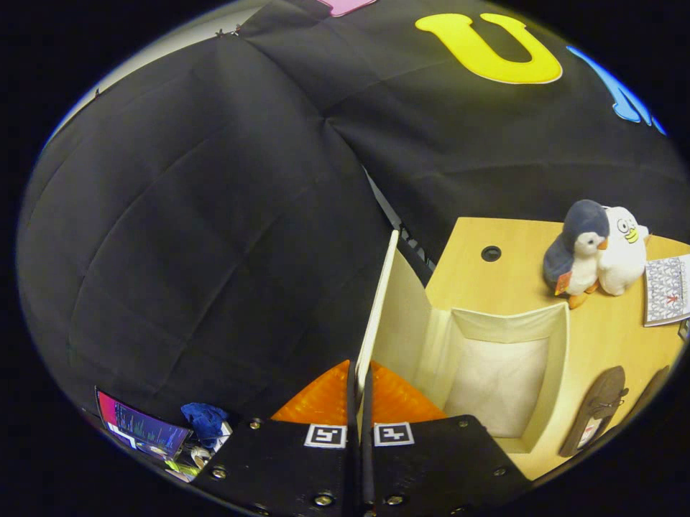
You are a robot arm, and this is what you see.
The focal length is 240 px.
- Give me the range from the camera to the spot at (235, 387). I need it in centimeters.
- Approx. 63.9 centimeters.
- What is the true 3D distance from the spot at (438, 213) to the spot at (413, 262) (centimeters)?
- Approx. 32.6 centimeters.
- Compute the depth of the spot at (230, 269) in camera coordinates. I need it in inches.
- Approx. 23.8 inches.
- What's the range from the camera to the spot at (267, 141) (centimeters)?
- Approx. 58.6 centimeters.
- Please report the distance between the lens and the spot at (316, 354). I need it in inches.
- Approx. 32.3 inches.
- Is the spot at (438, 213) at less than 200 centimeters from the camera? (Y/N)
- Y.
